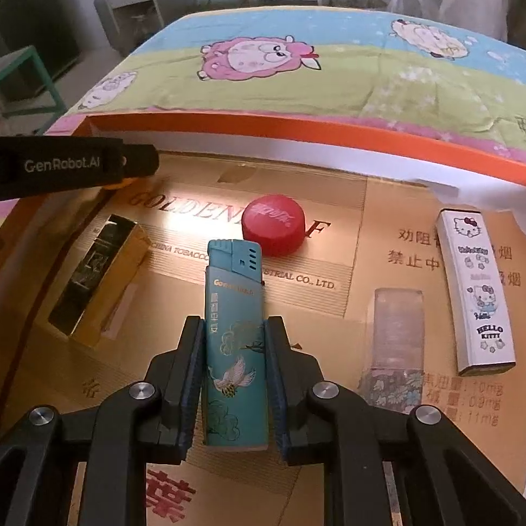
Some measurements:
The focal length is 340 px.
Question: Which way could the white Hello Kitty lighter at pixel (476, 292) slide in the image and risk hitting the red bottle cap at pixel (274, 224), left or right?
Answer: left

Question: Suppose a detector swapped the horizontal pixel positions of the red bottle cap at pixel (274, 224) and the white Hello Kitty lighter at pixel (476, 292), with x growing rightward. Would the x-value it gives the white Hello Kitty lighter at pixel (476, 292) be too small or too large?
Answer: too small

Question: In a horizontally flipped copy of this photo, which side would the gold lighter at pixel (100, 281) be on compared with the teal lighter at pixel (233, 340), left or right?
Answer: right

Question: If the camera image were flipped horizontally, on which side of the teal lighter at pixel (233, 340) would the gold lighter at pixel (100, 281) appear, left or right?
Answer: right

